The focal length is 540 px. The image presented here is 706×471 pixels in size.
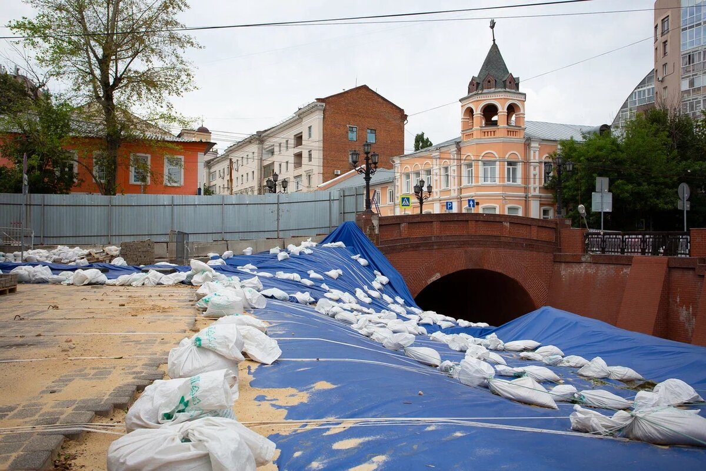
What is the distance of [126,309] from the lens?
8.52 meters

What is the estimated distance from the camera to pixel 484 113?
40.2m

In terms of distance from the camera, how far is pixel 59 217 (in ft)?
64.5

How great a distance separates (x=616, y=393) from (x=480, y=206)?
1237 inches

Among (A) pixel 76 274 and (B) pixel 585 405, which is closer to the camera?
(B) pixel 585 405

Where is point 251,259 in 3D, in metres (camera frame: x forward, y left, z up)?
(14.51, 2.72, -0.65)

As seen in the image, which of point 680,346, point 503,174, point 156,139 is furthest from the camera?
point 503,174

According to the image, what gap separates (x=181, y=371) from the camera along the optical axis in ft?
15.1

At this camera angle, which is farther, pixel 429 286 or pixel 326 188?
pixel 326 188

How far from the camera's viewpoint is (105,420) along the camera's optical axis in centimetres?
380

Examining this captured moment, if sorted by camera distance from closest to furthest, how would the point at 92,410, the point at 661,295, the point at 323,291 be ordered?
the point at 92,410
the point at 323,291
the point at 661,295

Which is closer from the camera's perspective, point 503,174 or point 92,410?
point 92,410

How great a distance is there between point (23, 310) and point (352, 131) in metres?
41.1

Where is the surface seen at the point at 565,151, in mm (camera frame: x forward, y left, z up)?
(36156, -14199, 5617)

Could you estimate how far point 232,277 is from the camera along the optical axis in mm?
11180

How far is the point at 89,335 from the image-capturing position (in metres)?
6.44

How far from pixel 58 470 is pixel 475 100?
3832 cm

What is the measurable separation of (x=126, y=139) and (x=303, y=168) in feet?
89.7

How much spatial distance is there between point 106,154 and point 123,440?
74.8 ft

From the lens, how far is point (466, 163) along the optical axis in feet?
130

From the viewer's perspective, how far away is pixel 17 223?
64.0 feet

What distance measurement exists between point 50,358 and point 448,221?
16595mm

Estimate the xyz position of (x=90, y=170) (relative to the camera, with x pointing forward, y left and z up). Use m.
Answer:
(24.84, 12.02, 3.00)
